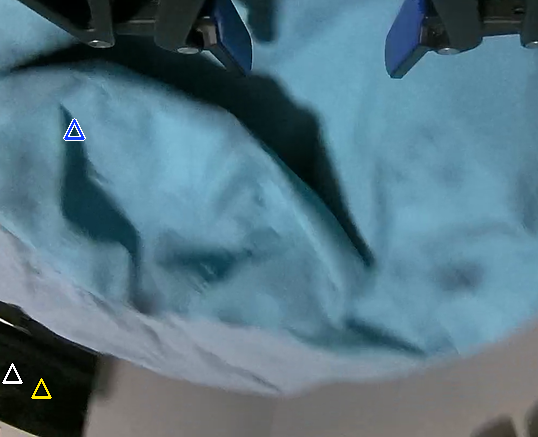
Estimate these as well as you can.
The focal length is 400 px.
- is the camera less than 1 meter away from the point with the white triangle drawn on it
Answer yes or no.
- No.
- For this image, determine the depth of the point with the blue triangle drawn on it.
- 0.20 meters.
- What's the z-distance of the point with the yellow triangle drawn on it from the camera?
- 1.45 meters.
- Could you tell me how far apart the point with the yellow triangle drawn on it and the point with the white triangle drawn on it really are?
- 0.14 meters.
